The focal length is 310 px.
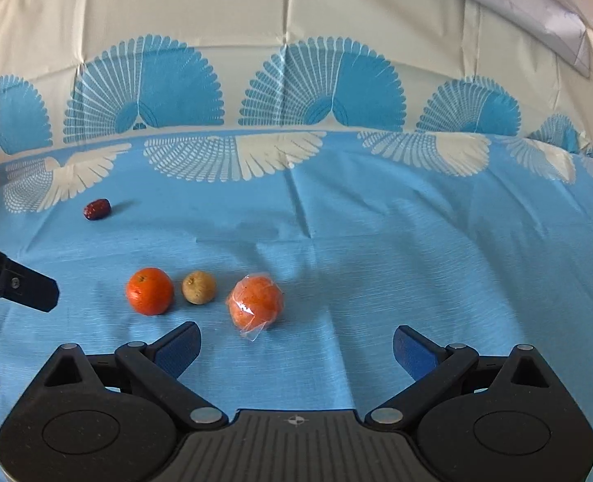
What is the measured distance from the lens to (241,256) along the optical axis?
256 mm

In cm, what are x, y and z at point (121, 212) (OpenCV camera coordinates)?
(-19.4, -3.4, 30.2)

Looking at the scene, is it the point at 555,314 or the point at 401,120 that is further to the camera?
the point at 401,120

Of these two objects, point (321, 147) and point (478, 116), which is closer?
point (321, 147)

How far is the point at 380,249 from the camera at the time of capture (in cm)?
26.8

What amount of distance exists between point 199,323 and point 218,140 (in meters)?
0.298

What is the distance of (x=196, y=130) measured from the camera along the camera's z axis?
0.431 meters

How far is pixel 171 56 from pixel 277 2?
0.174m

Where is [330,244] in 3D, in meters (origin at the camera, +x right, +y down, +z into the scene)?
(0.030, 0.003, 0.270)

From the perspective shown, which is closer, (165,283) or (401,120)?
(165,283)

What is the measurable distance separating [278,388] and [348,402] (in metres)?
0.044

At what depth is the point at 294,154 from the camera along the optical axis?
39.5 centimetres

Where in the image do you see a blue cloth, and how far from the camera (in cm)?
(382, 267), 25.2 cm

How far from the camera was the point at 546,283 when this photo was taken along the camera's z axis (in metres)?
0.240

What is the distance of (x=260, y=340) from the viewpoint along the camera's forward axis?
0.200 metres

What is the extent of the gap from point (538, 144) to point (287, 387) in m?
0.684

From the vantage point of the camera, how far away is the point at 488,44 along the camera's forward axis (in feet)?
1.342

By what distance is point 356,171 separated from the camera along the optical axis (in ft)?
1.202
